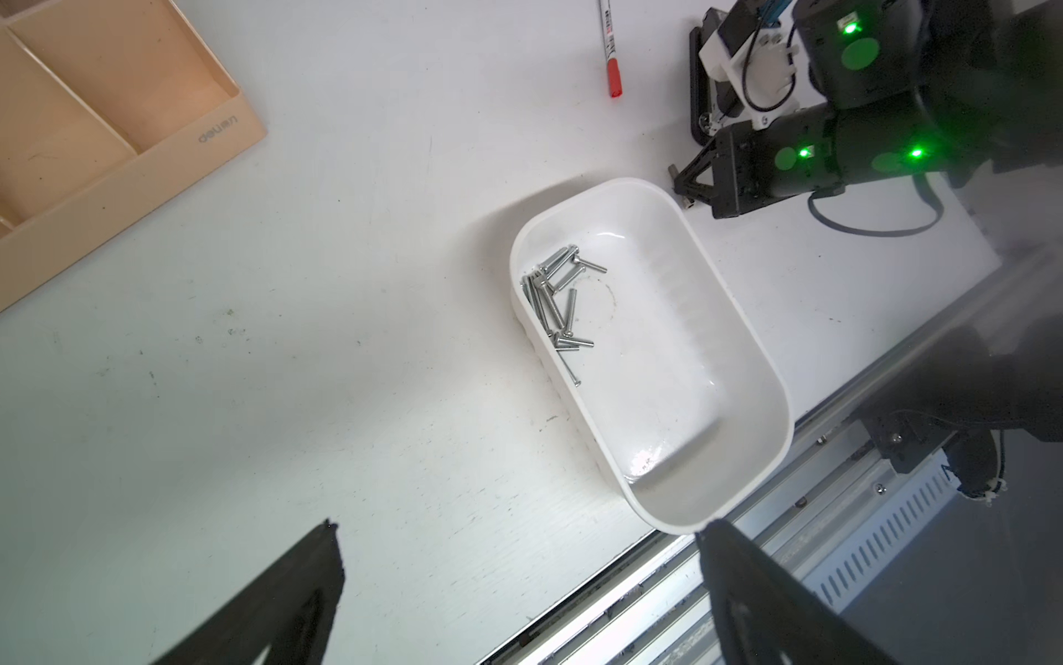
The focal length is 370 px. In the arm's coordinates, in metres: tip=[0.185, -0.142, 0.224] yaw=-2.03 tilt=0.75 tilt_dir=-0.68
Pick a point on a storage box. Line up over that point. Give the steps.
Storage box: pixel (677, 405)
Spot straight below the gripper: (473, 466)
Gap right in the picture ≈ 0.184 m
Gap up in the picture ≈ 0.047 m
Picture right, in the arm's axes = (cos(yaw), sin(yaw)) = (cos(-2.03), sin(-2.03)) = (-0.443, -0.896)
Picture up, in the arm's axes = (-sin(yaw), cos(yaw)) = (0.896, -0.443)
Move = gap right × picture right + gap up × picture up = 0.184 × (-0.443, -0.896) + 0.047 × (0.896, -0.443) = (-0.039, -0.186) m
Goal = tip + move = (0.185, -0.142) + (-0.039, -0.186) = (0.146, -0.328) m
Distance to move = √((-0.039)² + (-0.186)²) = 0.190 m
Already lined up (within 0.02 m)? 0.190 ≥ 0.02, so no
